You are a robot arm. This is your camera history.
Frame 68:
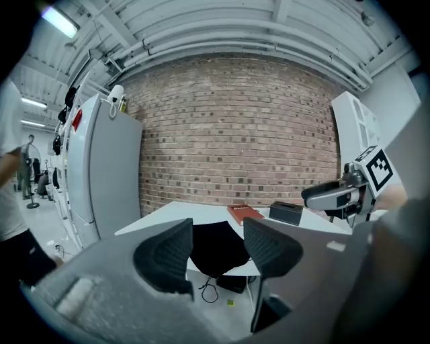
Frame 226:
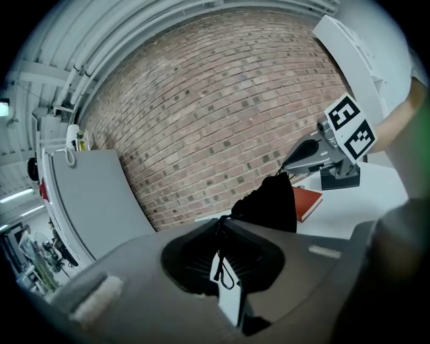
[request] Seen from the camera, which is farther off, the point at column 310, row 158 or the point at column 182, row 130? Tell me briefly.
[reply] The point at column 182, row 130 is the farther one.
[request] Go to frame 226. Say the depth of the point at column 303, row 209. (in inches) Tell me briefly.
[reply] It's 12.6 inches away.
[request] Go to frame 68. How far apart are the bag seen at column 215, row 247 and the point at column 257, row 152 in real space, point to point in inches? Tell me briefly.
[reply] ~28.9 inches
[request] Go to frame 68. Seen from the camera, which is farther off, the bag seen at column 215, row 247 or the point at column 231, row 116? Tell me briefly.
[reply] The point at column 231, row 116 is deeper.
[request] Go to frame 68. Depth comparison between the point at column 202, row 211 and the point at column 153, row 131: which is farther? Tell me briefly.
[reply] That's the point at column 153, row 131.
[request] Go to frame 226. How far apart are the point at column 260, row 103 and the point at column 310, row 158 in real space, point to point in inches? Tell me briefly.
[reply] It's about 20.4 inches.
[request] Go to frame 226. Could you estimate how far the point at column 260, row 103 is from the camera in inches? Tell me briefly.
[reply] It's about 20.1 inches away.
